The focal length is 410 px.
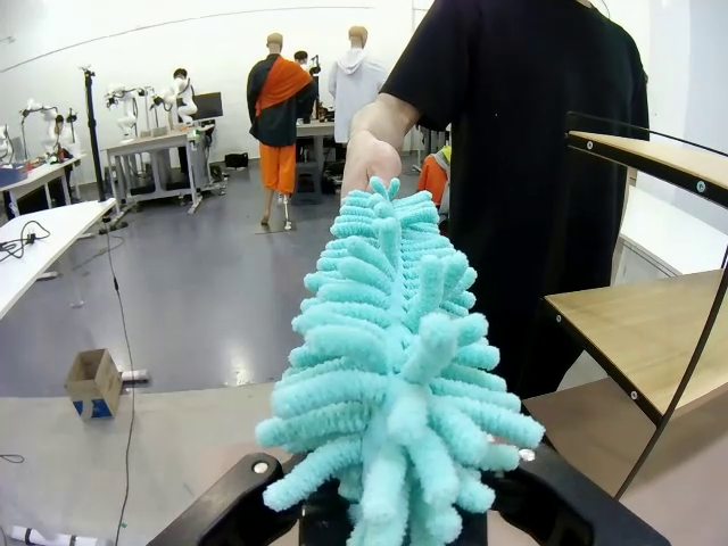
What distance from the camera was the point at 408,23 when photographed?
519.0cm

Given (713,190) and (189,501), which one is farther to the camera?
(189,501)

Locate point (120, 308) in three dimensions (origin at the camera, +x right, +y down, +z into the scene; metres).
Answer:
(-1.597, 0.190, 2.355)

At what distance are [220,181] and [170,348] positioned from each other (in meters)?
3.17

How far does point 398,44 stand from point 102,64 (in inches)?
163.19

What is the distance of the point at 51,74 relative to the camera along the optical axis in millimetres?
3802

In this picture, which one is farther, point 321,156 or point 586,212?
point 321,156

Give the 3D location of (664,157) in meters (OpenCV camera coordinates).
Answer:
(0.239, -0.097, 0.255)

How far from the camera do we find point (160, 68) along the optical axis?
4.40m

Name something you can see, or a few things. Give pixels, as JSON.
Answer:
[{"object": "duster", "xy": [393, 363]}]

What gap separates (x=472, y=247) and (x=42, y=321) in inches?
111.66

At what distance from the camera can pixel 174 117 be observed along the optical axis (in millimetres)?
3925

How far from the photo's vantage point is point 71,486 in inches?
46.13

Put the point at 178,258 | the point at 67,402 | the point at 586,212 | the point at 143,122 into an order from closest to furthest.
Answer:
the point at 586,212 → the point at 67,402 → the point at 178,258 → the point at 143,122

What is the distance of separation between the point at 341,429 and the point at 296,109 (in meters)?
3.33

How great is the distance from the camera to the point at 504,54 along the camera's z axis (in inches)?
19.77

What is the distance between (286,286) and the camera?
102.72 inches

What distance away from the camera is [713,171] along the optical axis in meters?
0.23
